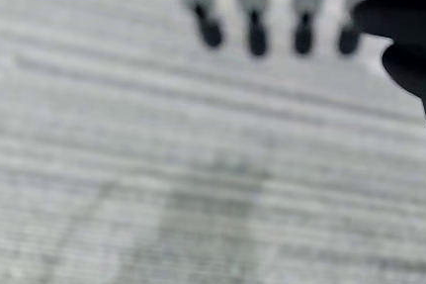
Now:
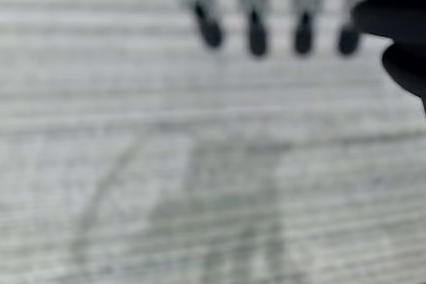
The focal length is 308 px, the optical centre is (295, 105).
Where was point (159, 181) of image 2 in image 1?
[193, 265]
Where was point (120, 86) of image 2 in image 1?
[177, 154]
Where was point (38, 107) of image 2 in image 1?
[101, 160]
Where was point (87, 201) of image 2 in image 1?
[122, 271]
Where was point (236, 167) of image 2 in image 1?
[268, 267]
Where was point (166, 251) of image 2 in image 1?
out of view
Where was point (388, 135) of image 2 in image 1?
out of view
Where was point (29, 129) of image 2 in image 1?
[88, 181]
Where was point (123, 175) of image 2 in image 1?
[161, 250]
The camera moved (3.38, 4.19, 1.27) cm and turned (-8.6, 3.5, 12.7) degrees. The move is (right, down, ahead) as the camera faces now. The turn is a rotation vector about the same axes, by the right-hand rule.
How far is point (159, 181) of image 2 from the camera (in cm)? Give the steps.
In image 1: (193, 265)
Lens distortion: small
Without the rotation = (193, 265) rotated by (8.6, -3.5, -12.7) degrees = (211, 232)
Disparity in x = 211 - 159 = 52 px
Pixels from centre = 211 - 295 = -84 px
Depth = (focal length * move right - pixels from centre * move ahead) / disparity = (308 * 3.38 - (-84) * 1.27) / 52 = (1041.04 - (-106.68)) / 52 = 1147.72 / 52 = 22.1 cm
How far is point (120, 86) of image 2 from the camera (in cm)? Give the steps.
In image 1: (177, 154)
Lens distortion: small
Without the rotation = (177, 154) rotated by (8.6, -3.5, -12.7) degrees = (166, 135)
Disparity in y = 135 - 86 = 49 px
Pixels from centre = 135 - 105 = 30 px
Depth = (focal length * move down - pixels from centre * move ahead) / disparity = (308 * 4.19 - 30 * 1.27) / 49 = (1290.52 - 38.1) / 49 = 1252.42 / 49 = 25.6 cm
